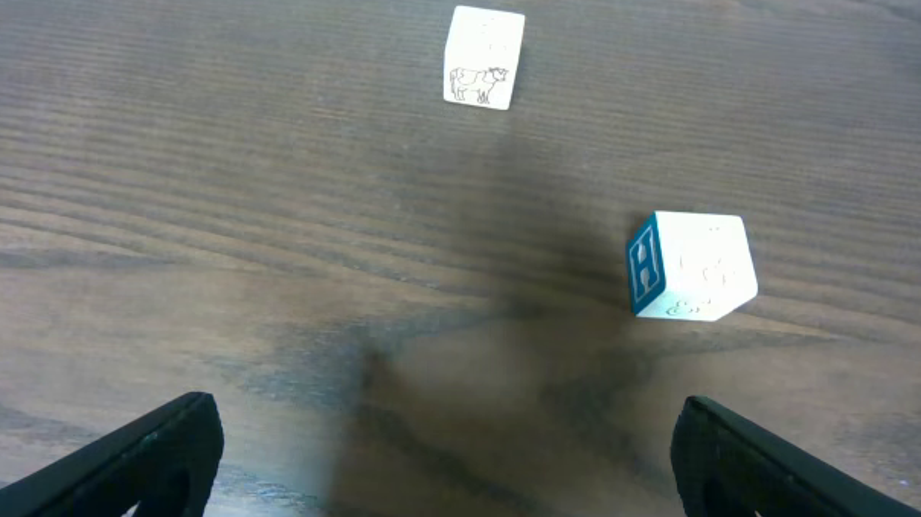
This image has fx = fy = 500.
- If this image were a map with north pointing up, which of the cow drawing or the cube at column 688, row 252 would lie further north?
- the cow drawing
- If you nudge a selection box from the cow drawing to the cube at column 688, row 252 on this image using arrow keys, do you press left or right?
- right
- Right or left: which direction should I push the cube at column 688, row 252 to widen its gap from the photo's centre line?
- right
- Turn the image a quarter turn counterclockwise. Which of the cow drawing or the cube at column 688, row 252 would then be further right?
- the cube
